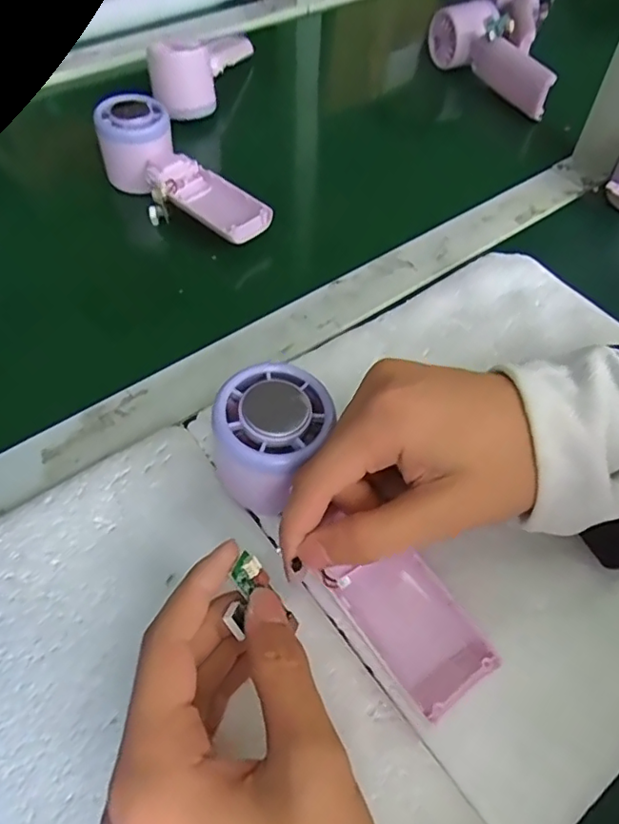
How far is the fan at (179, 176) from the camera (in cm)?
43.1
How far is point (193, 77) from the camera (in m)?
0.529
